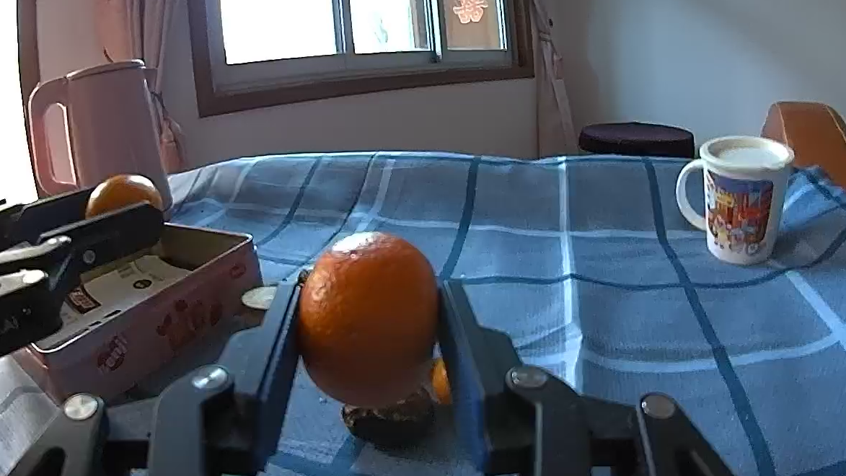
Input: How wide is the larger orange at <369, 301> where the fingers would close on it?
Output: 0.034 m
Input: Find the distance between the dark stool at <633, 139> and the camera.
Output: 1.796 m
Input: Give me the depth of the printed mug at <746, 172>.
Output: 0.260 m
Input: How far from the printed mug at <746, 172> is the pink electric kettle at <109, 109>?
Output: 0.697 m
